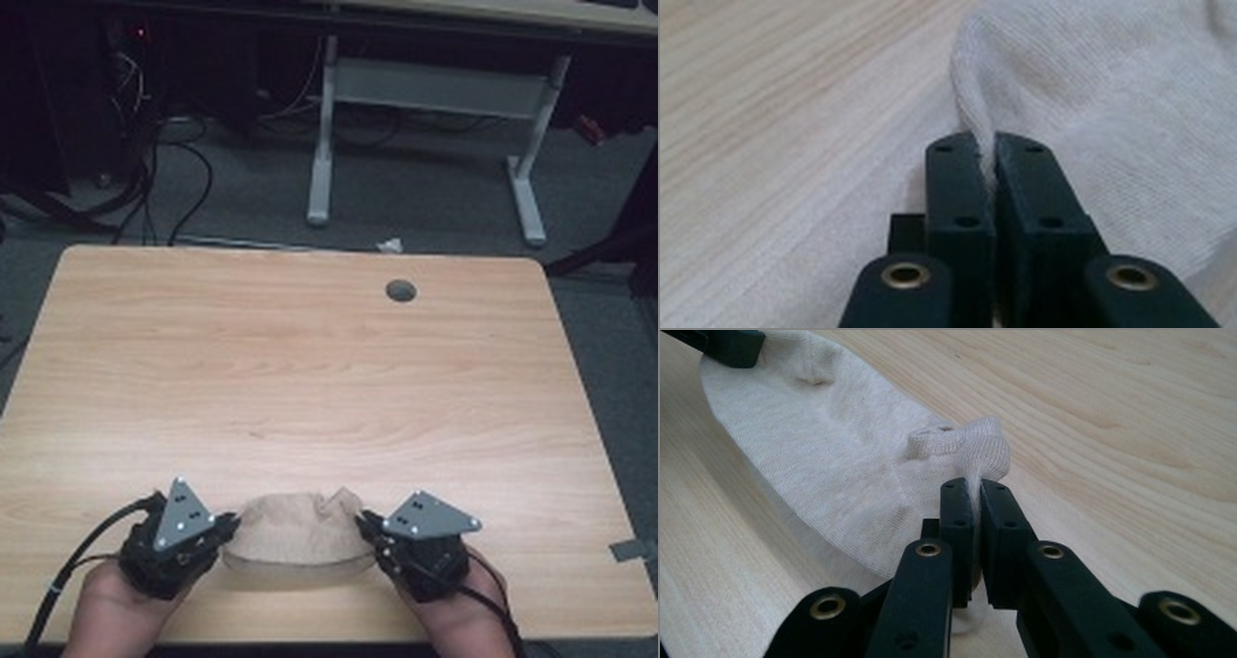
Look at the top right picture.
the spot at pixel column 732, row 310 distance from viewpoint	15.1 cm
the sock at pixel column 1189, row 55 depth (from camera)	15.0 cm
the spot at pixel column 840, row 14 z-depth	20.4 cm
